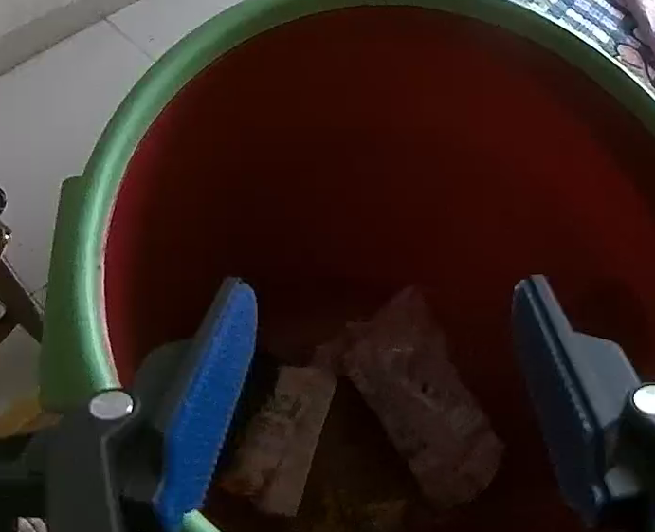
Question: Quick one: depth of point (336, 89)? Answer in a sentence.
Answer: Seen from the camera, point (336, 89) lies at a depth of 0.241 meters.

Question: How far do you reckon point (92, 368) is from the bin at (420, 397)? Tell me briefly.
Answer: Point (92, 368) and the bin at (420, 397) are 0.239 meters apart.

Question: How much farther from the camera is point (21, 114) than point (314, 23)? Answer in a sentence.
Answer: The difference in camera distance, point (21, 114) minus point (314, 23), is 1.021 meters.

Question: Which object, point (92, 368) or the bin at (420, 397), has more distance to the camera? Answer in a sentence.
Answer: Checking point (92, 368) against the bin at (420, 397), the farther from the camera turns out to be the bin at (420, 397).

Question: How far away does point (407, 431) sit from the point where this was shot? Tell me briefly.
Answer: The image puts point (407, 431) at a depth of 0.332 meters.

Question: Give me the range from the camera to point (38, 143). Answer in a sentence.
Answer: From the look of it, point (38, 143) is 1.198 meters from the camera.

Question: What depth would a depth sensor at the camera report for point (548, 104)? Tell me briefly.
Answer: Along the camera's viewing axis, point (548, 104) is 0.241 meters out.

